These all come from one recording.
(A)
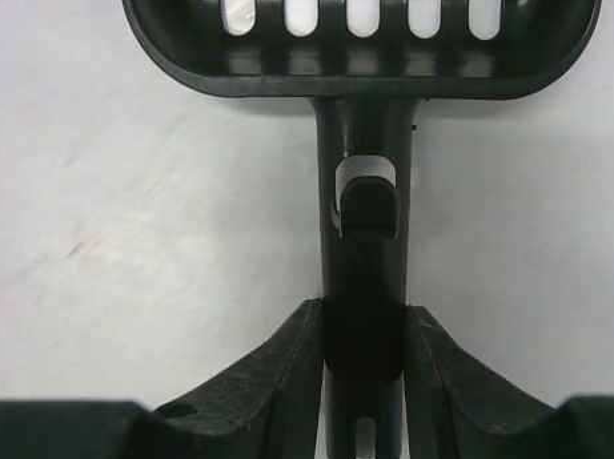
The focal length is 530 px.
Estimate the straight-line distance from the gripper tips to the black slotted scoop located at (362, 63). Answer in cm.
6.8 cm

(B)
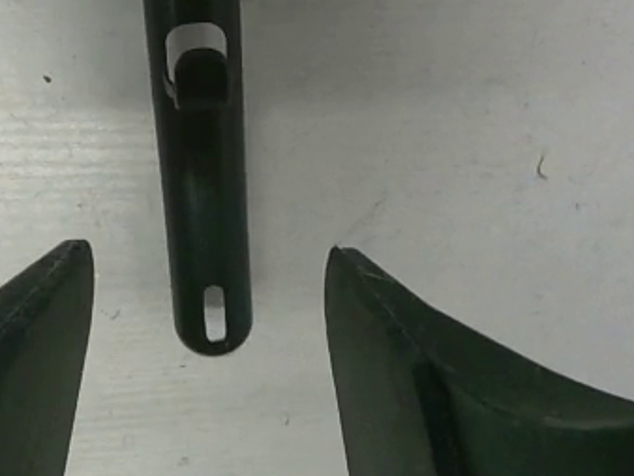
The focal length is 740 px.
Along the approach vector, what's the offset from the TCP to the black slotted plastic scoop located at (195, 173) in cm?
4.1 cm

